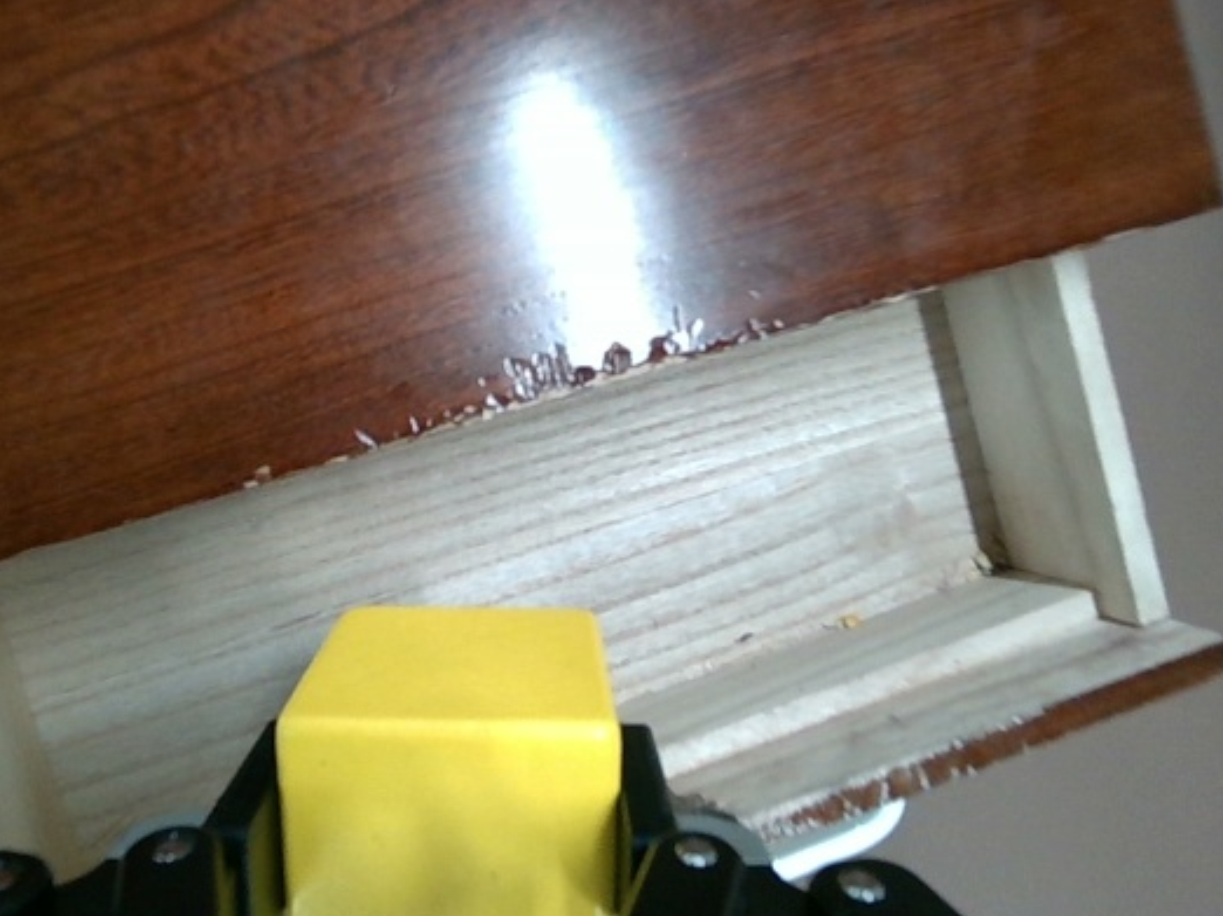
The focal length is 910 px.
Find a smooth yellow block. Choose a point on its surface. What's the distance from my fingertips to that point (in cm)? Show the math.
Where the fingertips would meet: at (463, 774), depth ≈ 16.4 cm
Smooth yellow block: at (451, 804), depth ≈ 12.9 cm
Forward = object depth - fingertip depth = 12.9 - 16.4 = -3.5 cm
Right of the fingertips ≈ 0.0 cm
Down from the fingertips ≈ -0.8 cm
Distance = sqrt(forward^2 + right^2 + down^2) = sqrt((-3.5)^2 + 0.0^2 + (-0.8)^2) = 3.6 cm
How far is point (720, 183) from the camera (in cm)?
19.5
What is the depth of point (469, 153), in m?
0.187
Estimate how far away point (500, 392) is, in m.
0.188
